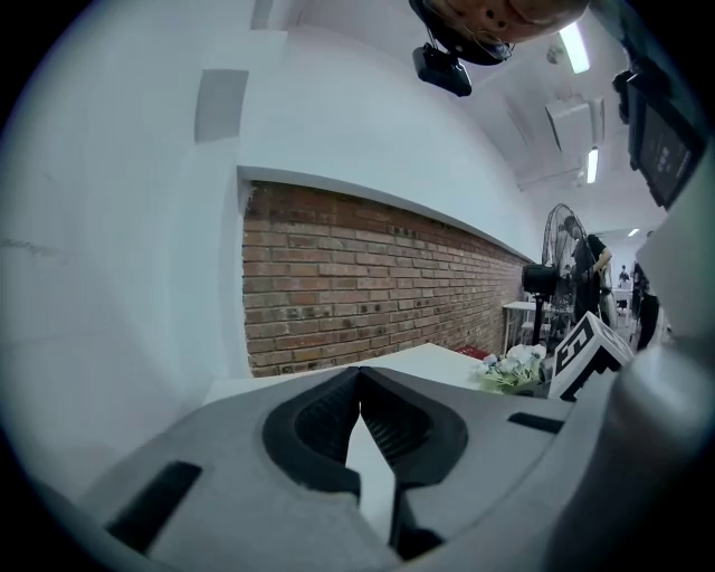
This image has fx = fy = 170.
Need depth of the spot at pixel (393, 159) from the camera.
About 700 millimeters from the camera.
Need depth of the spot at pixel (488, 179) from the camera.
About 1317 millimeters from the camera.
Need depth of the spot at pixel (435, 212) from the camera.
About 867 millimeters from the camera.
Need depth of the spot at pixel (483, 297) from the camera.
About 1381 millimeters from the camera.
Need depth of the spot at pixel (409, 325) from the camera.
About 926 millimeters from the camera.
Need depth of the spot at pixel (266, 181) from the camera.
About 589 millimeters from the camera.
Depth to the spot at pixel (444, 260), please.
It's roughly 1085 millimeters from the lens.
